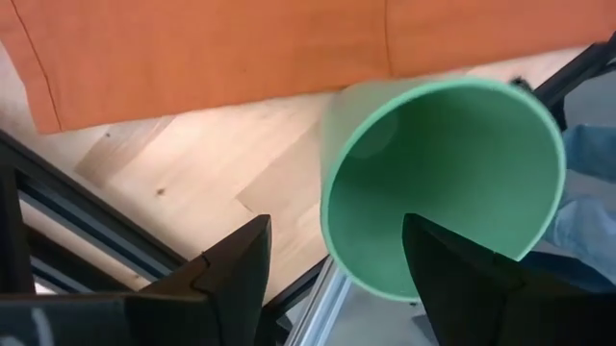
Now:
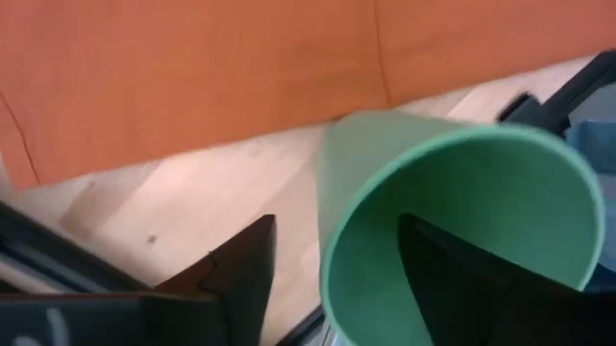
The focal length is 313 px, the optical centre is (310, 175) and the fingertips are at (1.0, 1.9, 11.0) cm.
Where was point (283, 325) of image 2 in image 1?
[280, 282]
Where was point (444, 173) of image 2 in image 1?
[432, 130]
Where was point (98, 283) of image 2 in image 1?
[113, 230]
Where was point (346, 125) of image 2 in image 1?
[350, 93]
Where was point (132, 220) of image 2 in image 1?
[143, 172]
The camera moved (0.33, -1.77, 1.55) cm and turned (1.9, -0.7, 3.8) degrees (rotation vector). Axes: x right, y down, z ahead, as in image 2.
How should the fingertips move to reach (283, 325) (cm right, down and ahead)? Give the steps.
Match in image 1: (280, 282)
Lens distortion: small
Without the rotation = (280, 282) rotated by (-1.9, 0.7, -3.8) degrees = (291, 295)
Disparity in y = 295 - 325 = -30 px
Pixels from centre = 295 - 175 = 120 px
Depth = (focal length * move down - pixels from centre * move ahead) / disparity = (313 * (-1.77) - 120 * 1.55) / (-30) = (-554.01 - 186) / (-30) = -740.01 / (-30) = 24.7 cm
Right of the camera = (x - centre x) * depth / focal length = (283 - 310) * 24.7 / 313 = -2.1 cm
Down from the camera = (y - centre y) * depth / focal length = (325 - 175) * 24.7 / 313 = 11.8 cm
Offset = (right, down, depth) - fingertips = (-2.1, 11.8, 24.7) - (1.0, 1.9, 11.0) = (-3.1, 9.9, 13.7) cm
Would the fingertips close on that exact spot? no
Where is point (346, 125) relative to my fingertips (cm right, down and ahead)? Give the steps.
Match in image 1: (350, 93)
Lens distortion: small
Without the rotation = (350, 93) rotated by (-1.9, 0.7, -3.8) degrees = (348, 101)
Disparity in y = 101 - 125 = -24 px
Pixels from centre = 101 - 175 = -74 px
Depth = (focal length * move down - pixels from centre * move ahead) / disparity = (313 * (-1.77) - (-74) * 1.55) / (-24) = (-554.01 - (-114.7)) / (-24) = -439.31 / (-24) = 18.3 cm
Right of the camera = (x - centre x) * depth / focal length = (346 - 310) * 18.3 / 313 = 2.1 cm
Down from the camera = (y - centre y) * depth / focal length = (125 - 175) * 18.3 / 313 = -2.9 cm
Offset = (right, down, depth) - fingertips = (2.1, -2.9, 18.3) - (1.0, 1.9, 11.0) = (1.1, -4.8, 7.3) cm
Would the fingertips close on that exact spot? no
